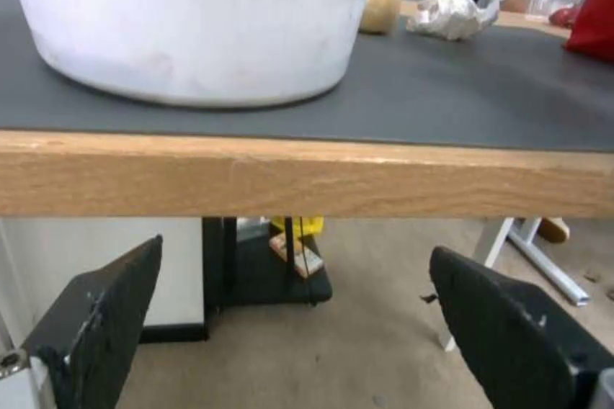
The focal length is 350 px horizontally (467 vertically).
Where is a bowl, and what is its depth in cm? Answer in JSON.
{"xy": [196, 41], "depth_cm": 14.1}
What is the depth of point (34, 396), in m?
0.068
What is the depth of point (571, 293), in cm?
141.1
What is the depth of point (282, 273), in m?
1.264
